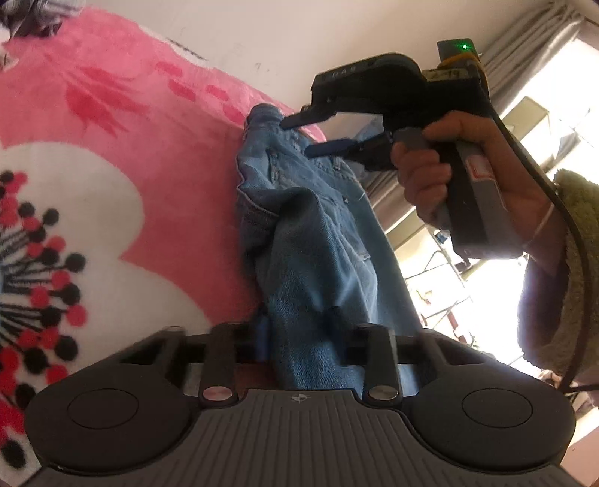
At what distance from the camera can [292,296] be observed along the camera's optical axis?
141 mm

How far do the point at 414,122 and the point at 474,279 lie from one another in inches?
63.55

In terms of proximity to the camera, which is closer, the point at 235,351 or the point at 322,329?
the point at 235,351

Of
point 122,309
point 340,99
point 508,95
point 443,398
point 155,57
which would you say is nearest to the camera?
point 443,398

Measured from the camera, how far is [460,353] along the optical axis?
0.075 m

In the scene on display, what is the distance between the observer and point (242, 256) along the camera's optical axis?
19.0 cm

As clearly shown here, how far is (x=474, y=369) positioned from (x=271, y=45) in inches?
54.64

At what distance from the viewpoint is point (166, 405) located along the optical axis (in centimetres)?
5.2

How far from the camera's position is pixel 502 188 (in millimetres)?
148

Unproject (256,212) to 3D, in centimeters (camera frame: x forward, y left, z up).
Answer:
(17.8, 2.8, 2.0)

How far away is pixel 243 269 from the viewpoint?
0.607 feet

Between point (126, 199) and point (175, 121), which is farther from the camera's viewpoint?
point (175, 121)

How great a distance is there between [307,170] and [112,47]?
33.1cm

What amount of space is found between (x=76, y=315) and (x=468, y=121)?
0.246 meters

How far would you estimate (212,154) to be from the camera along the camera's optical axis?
26.0 centimetres

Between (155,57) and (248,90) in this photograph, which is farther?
(248,90)

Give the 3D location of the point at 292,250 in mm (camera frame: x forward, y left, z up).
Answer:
(154, 4, -3)

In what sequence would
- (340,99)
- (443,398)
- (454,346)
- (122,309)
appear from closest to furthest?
1. (443,398)
2. (454,346)
3. (122,309)
4. (340,99)

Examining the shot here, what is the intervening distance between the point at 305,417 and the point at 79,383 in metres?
0.061

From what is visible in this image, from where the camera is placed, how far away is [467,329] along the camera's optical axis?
7.172 ft

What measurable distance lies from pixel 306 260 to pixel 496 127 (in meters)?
0.157

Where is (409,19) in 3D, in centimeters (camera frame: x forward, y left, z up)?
(98.8, -55.2, 113.8)

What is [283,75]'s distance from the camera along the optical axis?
1.185 metres
